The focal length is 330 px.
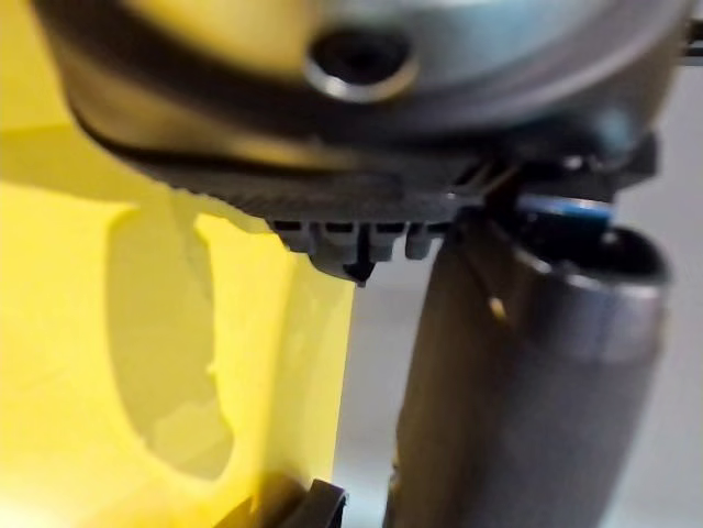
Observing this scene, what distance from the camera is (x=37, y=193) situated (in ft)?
0.25

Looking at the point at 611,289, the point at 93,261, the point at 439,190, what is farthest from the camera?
the point at 93,261

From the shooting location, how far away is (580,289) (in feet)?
0.13

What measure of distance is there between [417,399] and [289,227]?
0.06 metres

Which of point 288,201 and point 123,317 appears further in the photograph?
point 123,317

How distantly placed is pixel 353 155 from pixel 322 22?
0.02 m

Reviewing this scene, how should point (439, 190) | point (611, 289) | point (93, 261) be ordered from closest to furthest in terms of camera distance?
point (611, 289), point (439, 190), point (93, 261)

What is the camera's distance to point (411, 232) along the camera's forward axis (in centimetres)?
10.2

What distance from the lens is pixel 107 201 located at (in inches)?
3.54

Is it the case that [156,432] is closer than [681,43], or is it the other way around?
[681,43]

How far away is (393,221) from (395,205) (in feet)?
0.04

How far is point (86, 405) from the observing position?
0.295 feet

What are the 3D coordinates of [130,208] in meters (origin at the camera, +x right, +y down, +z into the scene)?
(-0.069, -0.021, 0.096)

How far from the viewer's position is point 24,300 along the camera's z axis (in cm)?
7.5

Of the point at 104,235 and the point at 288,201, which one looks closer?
the point at 288,201

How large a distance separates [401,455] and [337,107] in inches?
2.82

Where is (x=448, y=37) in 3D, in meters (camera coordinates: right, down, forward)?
(0.010, -0.030, 0.040)

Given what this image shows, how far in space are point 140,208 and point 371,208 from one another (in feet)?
0.25

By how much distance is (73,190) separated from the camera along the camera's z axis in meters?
0.08

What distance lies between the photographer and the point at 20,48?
6.7cm

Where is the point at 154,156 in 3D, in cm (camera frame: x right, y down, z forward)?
(-3.3, -2.0, 5.2)

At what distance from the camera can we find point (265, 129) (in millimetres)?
48
